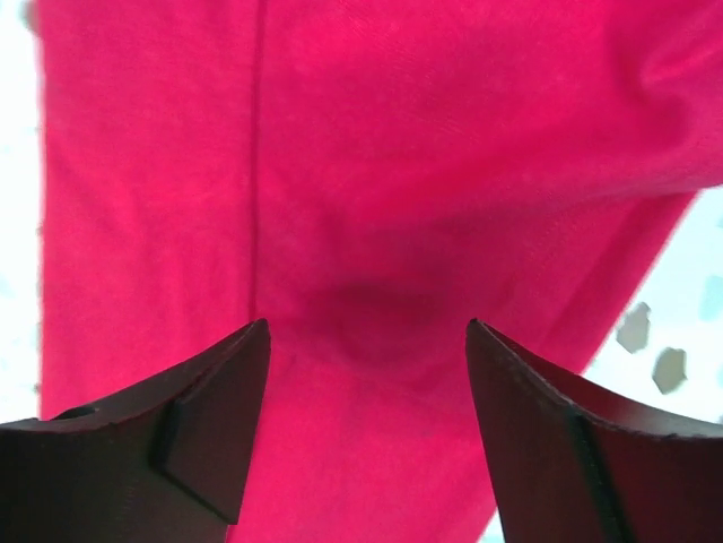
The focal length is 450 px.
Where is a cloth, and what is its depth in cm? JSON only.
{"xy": [365, 174], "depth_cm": 15.9}
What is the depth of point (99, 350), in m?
0.20
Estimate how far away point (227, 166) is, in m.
0.16
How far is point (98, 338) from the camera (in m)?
0.20
